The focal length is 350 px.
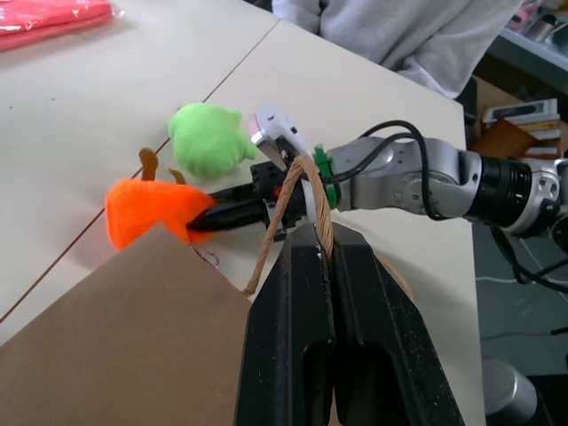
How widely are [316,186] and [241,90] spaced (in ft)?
1.393

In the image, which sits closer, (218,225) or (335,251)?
(335,251)

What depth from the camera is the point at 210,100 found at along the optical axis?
45.0cm

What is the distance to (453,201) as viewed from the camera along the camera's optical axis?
11.40 inches

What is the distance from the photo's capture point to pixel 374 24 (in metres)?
0.712

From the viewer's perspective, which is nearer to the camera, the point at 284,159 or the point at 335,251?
the point at 335,251

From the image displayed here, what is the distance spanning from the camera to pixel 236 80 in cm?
49.5

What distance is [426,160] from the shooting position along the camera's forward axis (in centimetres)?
27.6

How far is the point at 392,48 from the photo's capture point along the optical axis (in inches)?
29.57

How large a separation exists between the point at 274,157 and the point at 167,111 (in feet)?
0.655

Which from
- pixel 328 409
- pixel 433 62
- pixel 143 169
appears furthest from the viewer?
pixel 433 62

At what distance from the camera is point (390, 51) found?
2.487ft

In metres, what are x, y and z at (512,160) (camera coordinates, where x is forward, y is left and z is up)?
(0.299, -0.198, 0.046)

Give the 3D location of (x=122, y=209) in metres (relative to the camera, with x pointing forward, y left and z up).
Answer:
(0.270, 0.126, 0.003)

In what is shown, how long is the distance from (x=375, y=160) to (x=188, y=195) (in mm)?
160

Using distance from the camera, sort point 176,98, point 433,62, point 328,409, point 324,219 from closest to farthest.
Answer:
point 328,409
point 324,219
point 176,98
point 433,62

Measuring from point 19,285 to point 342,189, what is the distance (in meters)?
0.261

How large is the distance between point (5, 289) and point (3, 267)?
1.9cm

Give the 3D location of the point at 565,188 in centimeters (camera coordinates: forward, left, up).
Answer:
(28.0, -22.9, 2.0)

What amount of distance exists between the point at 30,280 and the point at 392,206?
11.71 inches

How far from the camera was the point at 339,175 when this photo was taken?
291mm

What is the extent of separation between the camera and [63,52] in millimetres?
417

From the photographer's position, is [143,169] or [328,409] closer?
[328,409]
